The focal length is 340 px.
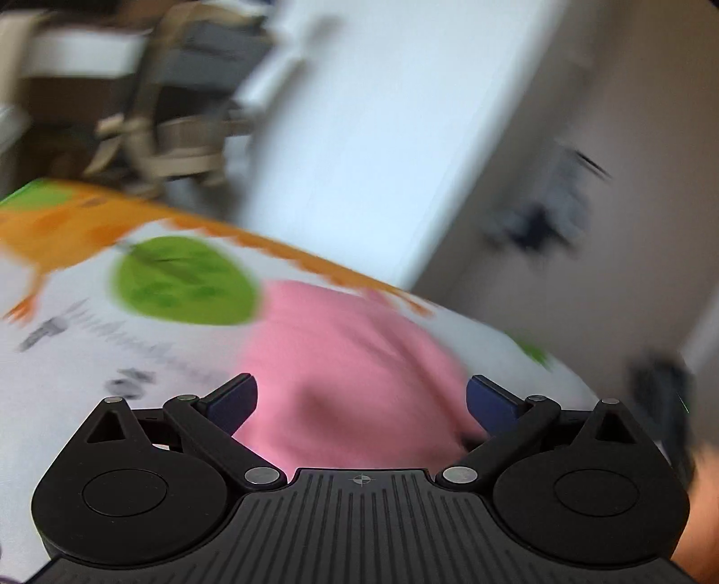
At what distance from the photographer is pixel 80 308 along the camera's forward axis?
20.5cm

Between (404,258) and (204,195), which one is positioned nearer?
(404,258)

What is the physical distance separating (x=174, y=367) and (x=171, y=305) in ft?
0.232

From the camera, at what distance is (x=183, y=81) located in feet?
2.210

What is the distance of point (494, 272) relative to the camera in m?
1.175

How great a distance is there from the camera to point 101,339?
7.69 inches

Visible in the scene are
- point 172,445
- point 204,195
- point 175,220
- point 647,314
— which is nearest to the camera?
point 172,445

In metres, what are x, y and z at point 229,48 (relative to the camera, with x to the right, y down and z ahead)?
(-0.361, -0.675, 0.678)

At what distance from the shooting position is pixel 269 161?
40.86 inches

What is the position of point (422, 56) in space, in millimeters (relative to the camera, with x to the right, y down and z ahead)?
(145, -599, 675)

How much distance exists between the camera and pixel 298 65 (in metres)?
0.907

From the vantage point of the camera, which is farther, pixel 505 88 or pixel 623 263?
pixel 623 263

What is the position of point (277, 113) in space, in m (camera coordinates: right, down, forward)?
(-0.285, -0.614, 0.987)

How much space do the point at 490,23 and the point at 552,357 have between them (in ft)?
2.455

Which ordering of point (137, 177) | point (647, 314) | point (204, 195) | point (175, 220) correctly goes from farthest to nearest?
point (204, 195), point (647, 314), point (137, 177), point (175, 220)

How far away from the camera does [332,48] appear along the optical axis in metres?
0.826

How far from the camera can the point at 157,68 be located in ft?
1.793

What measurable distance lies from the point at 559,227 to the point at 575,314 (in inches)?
12.98

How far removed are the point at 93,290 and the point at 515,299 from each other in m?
1.204

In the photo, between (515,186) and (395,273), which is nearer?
(395,273)

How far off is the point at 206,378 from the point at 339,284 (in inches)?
7.96

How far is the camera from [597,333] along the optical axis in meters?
0.988

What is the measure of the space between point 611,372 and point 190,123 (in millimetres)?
1606
